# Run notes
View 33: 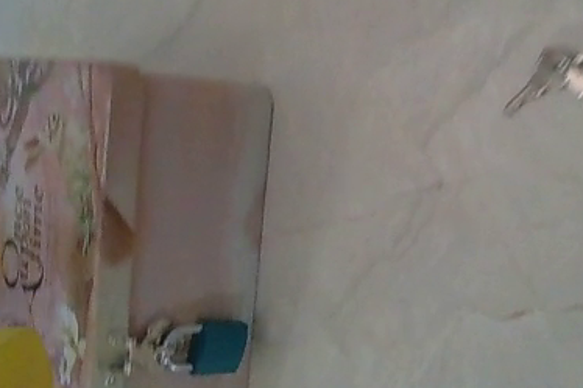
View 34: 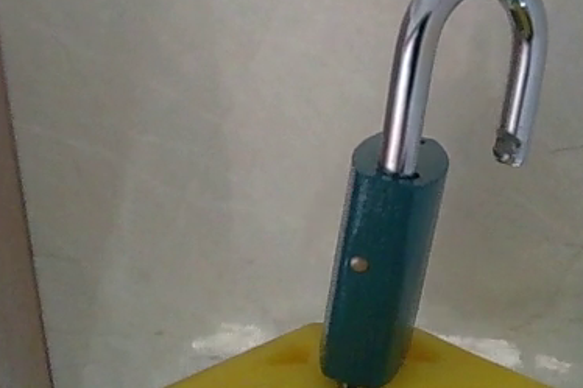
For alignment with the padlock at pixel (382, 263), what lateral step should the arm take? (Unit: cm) 0.3 centimeters right to line up with the padlock at pixel (382, 263).
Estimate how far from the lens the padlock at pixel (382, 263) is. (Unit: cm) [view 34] That's 6.5 centimeters.
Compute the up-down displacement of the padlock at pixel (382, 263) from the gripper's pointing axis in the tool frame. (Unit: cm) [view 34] That's 3.0 centimeters up, gripper frame.
